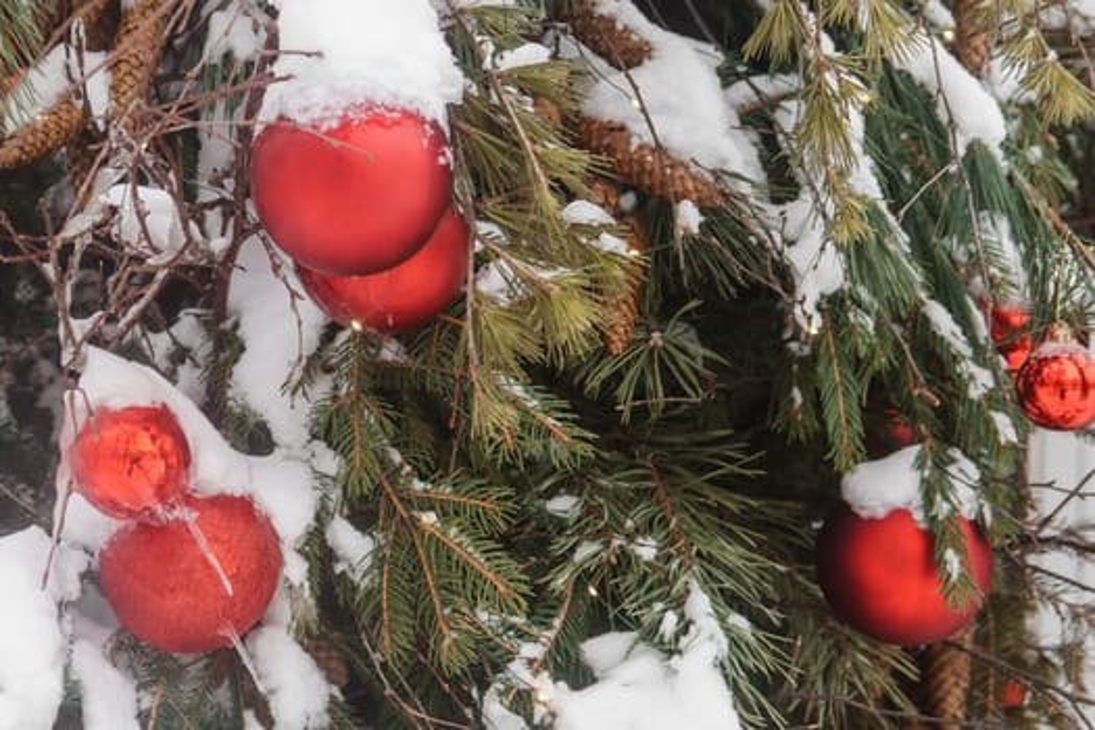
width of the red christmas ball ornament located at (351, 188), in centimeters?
9.3 centimeters

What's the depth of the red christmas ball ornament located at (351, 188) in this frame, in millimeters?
868 millimeters

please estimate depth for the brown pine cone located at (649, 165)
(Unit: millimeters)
1064 millimeters

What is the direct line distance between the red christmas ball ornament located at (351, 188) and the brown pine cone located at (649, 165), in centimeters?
24.9 centimeters

